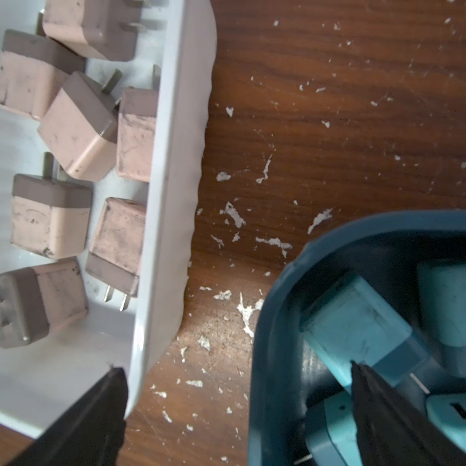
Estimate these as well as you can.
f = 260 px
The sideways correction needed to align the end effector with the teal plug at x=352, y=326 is 5.5 cm right.
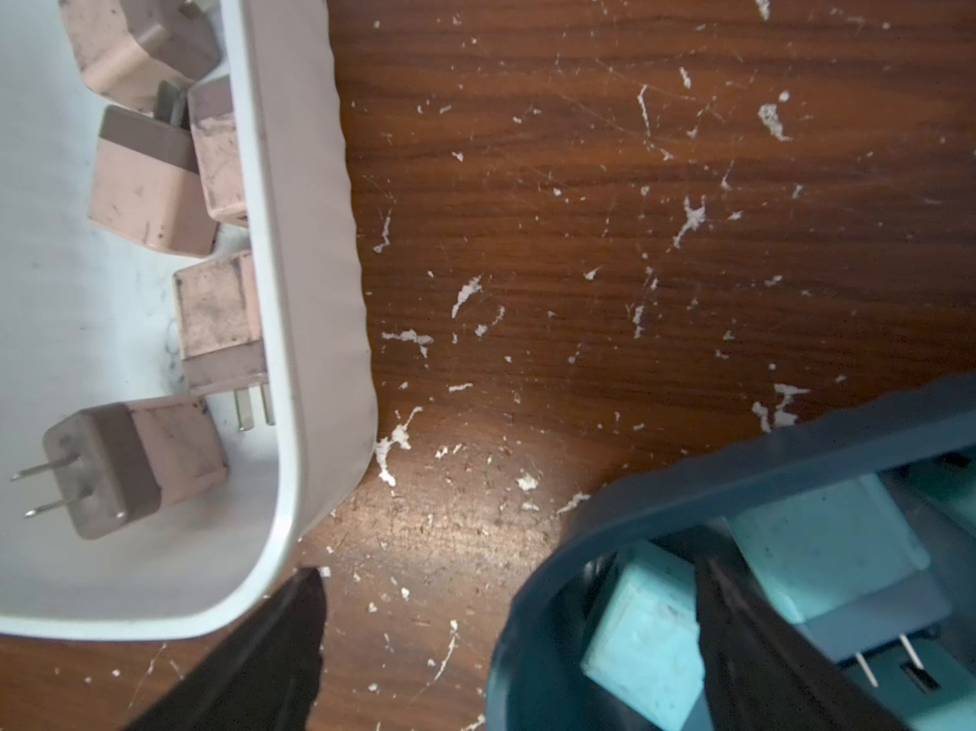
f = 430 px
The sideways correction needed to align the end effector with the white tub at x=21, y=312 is 20.1 cm left.
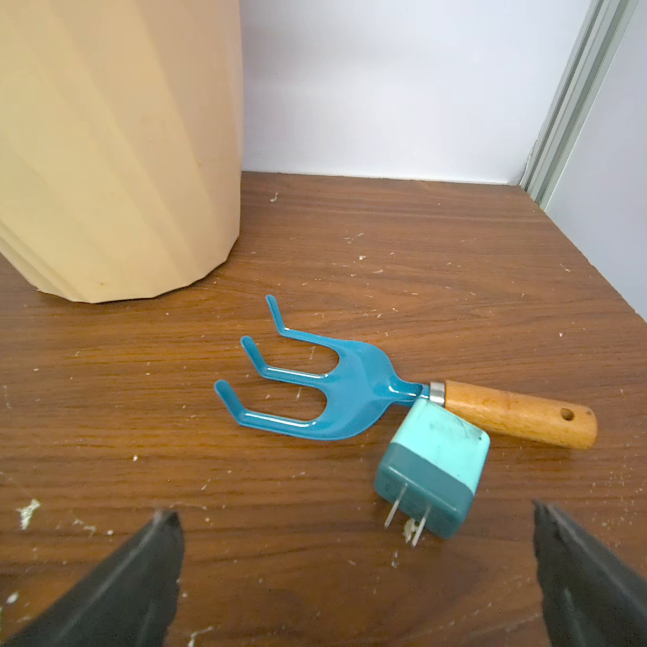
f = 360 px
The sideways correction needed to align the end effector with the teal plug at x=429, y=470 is 3.4 cm right.
